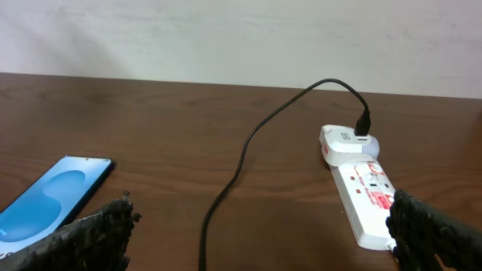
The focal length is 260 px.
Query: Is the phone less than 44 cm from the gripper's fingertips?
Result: yes
